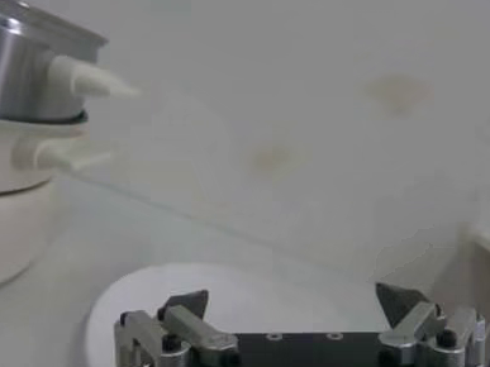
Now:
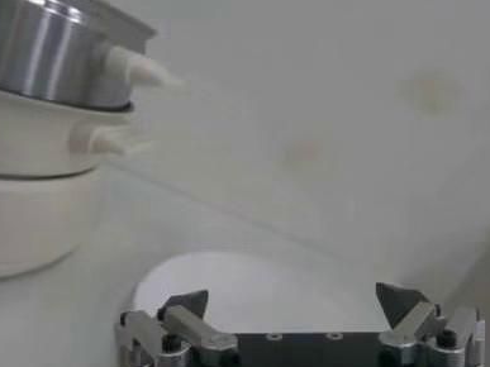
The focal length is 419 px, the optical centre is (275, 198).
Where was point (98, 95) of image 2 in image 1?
[43, 108]
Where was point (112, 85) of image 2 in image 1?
[57, 96]
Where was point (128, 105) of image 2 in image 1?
[80, 116]
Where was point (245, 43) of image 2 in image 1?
[210, 49]
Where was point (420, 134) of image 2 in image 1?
[389, 137]
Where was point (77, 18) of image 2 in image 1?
[17, 29]
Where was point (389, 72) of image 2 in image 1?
[356, 76]
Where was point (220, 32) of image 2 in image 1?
[185, 38]
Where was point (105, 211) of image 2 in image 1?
[69, 225]
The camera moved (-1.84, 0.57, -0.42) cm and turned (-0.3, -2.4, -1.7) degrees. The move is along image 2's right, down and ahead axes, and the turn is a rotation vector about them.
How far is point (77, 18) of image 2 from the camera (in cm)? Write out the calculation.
Match in image 1: (17, 29)
Lens distortion: small
With the camera's turn undone = (17, 29) rotated by (0.3, 2.4, 1.7) degrees = (45, 23)
Disparity in x = 45 - 77 = -32 px
Pixels from centre = 45 - 275 = -230 px
Depth = (focal length * move right - pixels from centre * move ahead) / disparity = (419 * (-1.84) - (-230) * (-0.42)) / (-32) = (-770.96 - 96.6) / (-32) = -867.56 / (-32) = 27.1 cm
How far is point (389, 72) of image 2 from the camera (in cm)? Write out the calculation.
Match in image 1: (356, 76)
Lens distortion: small
With the camera's turn undone = (356, 76) rotated by (0.3, 2.4, 1.7) degrees = (378, 75)
Disparity in x = 378 - 389 = -11 px
Pixels from centre = 378 - 275 = 103 px
Depth = (focal length * move right - pixels from centre * move ahead) / disparity = (419 * (-1.84) - 103 * (-0.42)) / (-11) = (-770.96 - (-43.26)) / (-11) = -727.7 / (-11) = 66.2 cm
